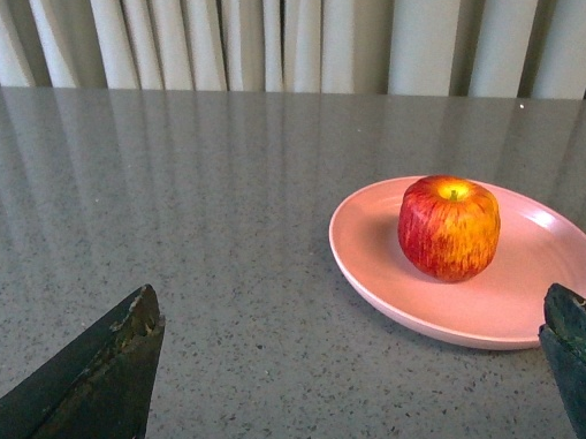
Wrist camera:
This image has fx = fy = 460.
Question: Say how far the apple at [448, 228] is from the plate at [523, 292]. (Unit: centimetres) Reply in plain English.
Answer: The estimated distance from the plate to the apple is 8.3 cm.

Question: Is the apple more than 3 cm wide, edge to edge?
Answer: Yes.

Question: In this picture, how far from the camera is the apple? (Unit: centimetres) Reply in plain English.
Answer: By my estimate, the apple is 29.6 cm from the camera.

